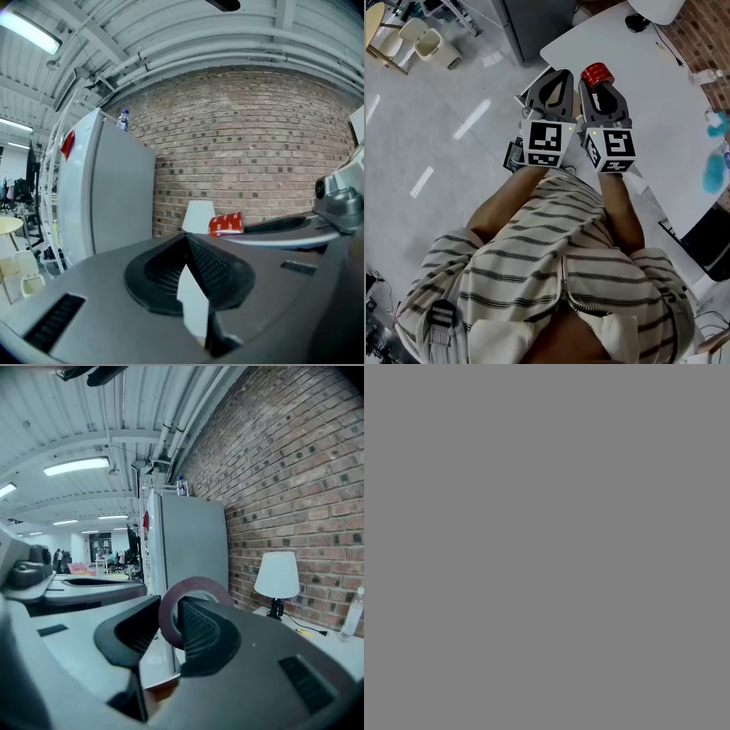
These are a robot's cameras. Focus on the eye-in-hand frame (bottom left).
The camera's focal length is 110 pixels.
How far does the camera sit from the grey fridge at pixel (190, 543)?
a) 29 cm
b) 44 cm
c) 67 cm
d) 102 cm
c
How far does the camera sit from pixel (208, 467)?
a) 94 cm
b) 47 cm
a
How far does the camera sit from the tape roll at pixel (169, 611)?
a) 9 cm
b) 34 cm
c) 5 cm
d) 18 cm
a
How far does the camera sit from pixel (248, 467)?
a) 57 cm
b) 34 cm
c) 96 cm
a
